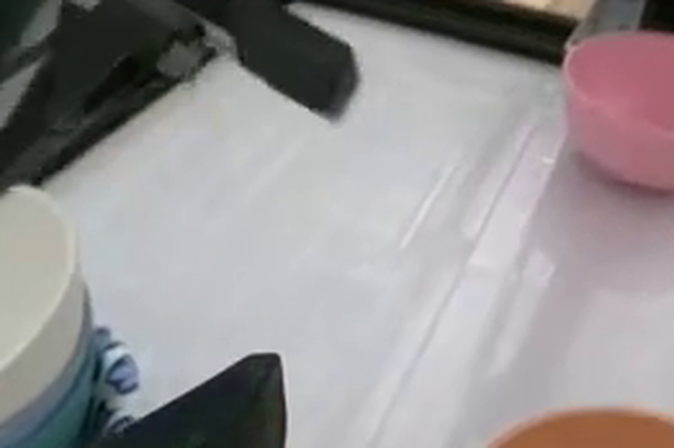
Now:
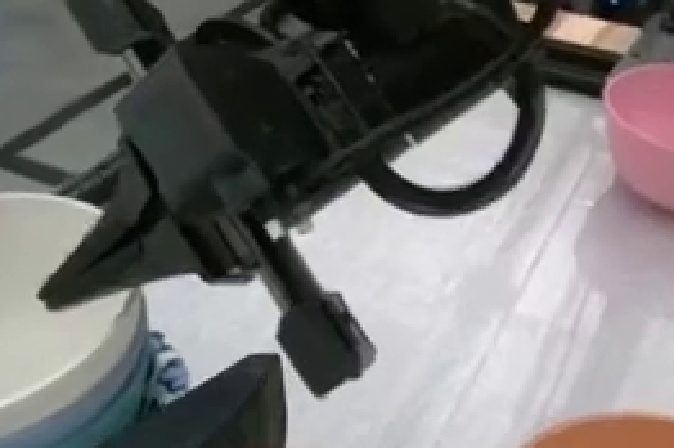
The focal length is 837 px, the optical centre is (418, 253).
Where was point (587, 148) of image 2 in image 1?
[537, 110]
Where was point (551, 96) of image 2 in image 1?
[502, 59]
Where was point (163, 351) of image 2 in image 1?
[110, 348]
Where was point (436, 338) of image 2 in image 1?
[394, 321]
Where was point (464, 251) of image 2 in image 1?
[421, 227]
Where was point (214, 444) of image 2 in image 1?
on the gripper
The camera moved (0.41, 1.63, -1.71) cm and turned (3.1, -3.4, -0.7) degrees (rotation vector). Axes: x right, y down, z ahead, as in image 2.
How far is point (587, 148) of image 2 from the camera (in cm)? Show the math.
Same point in image 1: (537, 110)
Lens distortion: small
Corrected for the turn = (537, 110) rotated by (-3.1, 3.4, 0.7) degrees = (589, 157)
Shift in y = 157 - 148 = 9 px, too small to triangulate
Depth by eye ≈ 76.0 cm
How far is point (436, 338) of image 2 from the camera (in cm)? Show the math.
Same point in image 1: (394, 321)
Lens distortion: small
Corrected for the turn = (394, 321) rotated by (-3.1, 3.4, 0.7) degrees = (443, 367)
Shift in y = 367 - 338 = 29 px
Pixels from centre = 367 - 253 = 114 px
Depth = (focal length * move down - pixels from centre * move ahead) / shift = (837 * 1.63 - 114 * (-1.71)) / 29 = (1364.31 - (-194.94)) / 29 = 1559.25 / 29 = 53.8 cm
